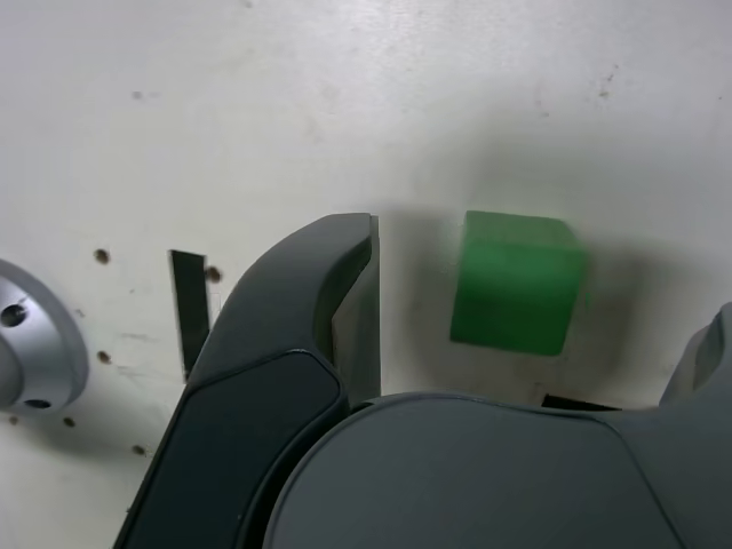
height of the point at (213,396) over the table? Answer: 13.6 cm
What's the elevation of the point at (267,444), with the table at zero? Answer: 14.2 cm
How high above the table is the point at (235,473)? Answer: 14.7 cm
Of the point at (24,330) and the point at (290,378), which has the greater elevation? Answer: The point at (290,378)
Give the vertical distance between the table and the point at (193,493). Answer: 15.0 cm
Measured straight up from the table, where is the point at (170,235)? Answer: 0.0 cm
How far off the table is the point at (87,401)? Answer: 0.0 cm
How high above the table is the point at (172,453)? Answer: 14.5 cm
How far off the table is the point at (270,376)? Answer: 13.1 cm
